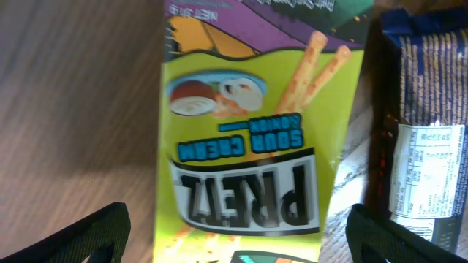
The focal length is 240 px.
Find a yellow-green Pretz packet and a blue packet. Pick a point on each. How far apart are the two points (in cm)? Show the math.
Yellow-green Pretz packet: pixel (264, 55), depth ~ 9.2 cm
Blue packet: pixel (425, 171), depth ~ 10.0 cm
Gap across the image ~ 8.3 cm
Depth gap = 10.0 - 9.2 = 0.8 cm
Total distance = sqrt(gap across the image**2 + depth gap**2) = sqrt(8.3**2 + 0.8**2) = 8.3 cm
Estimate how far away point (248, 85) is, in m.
0.095
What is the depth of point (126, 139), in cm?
13.6
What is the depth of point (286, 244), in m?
0.108
